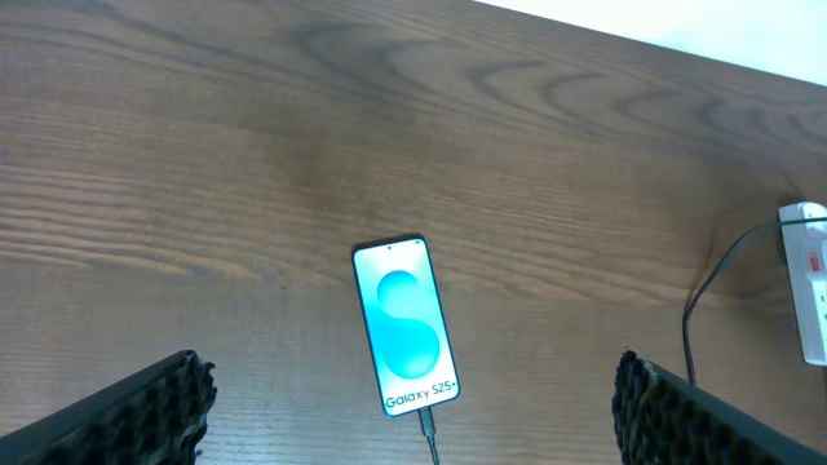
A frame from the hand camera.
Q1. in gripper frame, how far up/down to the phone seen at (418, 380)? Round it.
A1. The gripper should go 22 cm down.

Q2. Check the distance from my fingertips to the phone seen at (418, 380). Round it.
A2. The gap is 31 cm.

